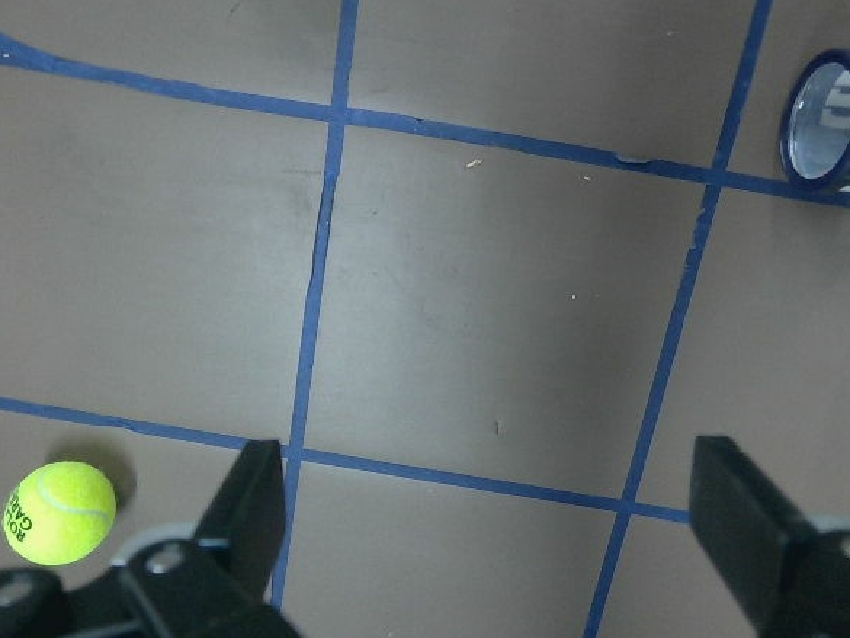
(1) For the tool to point directly at the yellow-green tennis ball near [58, 513], does it move up or down in the camera picture?
Solution: Down.
(2) What is the lateral distance, with direction, from the gripper tips to the yellow-green tennis ball near [58, 513] in meters?
Solution: Left by 0.261 m.
(3) Tell me whether the jaws would still fall short of the yellow-green tennis ball near [58, 513] once pushed 0.3 m along their axis. (Y/N)
Solution: N.
